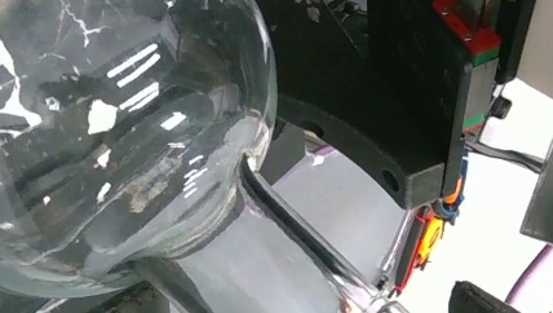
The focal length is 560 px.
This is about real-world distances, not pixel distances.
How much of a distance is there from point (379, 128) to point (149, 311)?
82mm

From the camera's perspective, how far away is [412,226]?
0.83 meters

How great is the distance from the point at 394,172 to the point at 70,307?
0.25 metres

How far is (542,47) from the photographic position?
0.12 metres

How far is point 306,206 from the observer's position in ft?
1.75

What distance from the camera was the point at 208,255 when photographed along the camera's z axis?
4.67 inches

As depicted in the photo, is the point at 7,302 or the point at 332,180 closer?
the point at 7,302

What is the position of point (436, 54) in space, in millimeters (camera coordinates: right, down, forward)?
(39, -25, 138)

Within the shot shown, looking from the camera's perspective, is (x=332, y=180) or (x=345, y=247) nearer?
(x=332, y=180)

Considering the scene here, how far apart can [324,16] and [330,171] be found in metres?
0.36

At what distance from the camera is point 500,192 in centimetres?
107.0

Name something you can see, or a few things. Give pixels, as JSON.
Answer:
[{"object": "clear wine bottle", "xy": [48, 97]}]

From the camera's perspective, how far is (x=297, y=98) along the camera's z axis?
0.17m

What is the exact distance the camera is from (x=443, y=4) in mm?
134

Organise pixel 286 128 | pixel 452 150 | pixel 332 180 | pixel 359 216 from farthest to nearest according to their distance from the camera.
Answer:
pixel 359 216, pixel 332 180, pixel 286 128, pixel 452 150

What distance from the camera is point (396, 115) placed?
0.17m

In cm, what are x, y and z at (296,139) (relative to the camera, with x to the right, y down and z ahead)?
(1.8, -1.4, 47.3)
